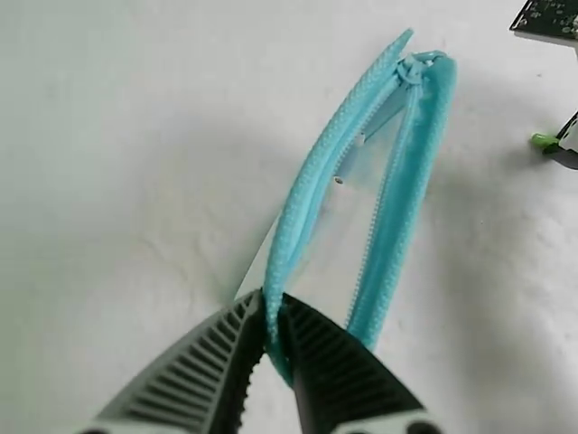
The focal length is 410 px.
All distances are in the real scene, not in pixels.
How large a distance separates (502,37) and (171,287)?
340 mm

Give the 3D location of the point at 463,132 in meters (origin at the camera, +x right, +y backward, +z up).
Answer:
(0.139, -0.326, 0.069)

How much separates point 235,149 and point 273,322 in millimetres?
234

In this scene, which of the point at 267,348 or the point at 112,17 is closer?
the point at 267,348

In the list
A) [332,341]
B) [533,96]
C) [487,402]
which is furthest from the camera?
[533,96]

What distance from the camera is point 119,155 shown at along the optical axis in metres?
0.342

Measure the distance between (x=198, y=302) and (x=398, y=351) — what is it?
151mm

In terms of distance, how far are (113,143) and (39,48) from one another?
125 mm

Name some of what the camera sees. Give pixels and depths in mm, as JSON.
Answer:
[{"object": "pouch", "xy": [361, 198], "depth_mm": 318}]

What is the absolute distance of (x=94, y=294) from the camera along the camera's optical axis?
12.43 inches

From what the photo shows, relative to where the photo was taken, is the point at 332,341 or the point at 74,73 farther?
the point at 74,73

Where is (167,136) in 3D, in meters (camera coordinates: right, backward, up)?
(-0.103, -0.343, 0.070)

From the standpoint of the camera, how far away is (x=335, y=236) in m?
0.312

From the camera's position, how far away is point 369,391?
0.088 meters

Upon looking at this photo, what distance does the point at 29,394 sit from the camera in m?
0.301

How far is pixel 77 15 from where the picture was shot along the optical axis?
1.240 feet

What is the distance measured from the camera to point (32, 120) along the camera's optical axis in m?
0.355

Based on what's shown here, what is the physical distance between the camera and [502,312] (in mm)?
291
